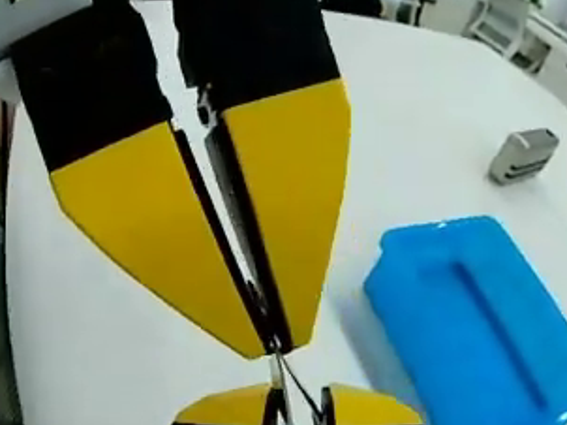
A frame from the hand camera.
The distance from the camera to point x=560, y=85 is 1938 millimetres.
The picture puts point x=359, y=29 at a depth of 707 millimetres.
From where the picture was taken, point x=55, y=360 is about 184 millimetres away.
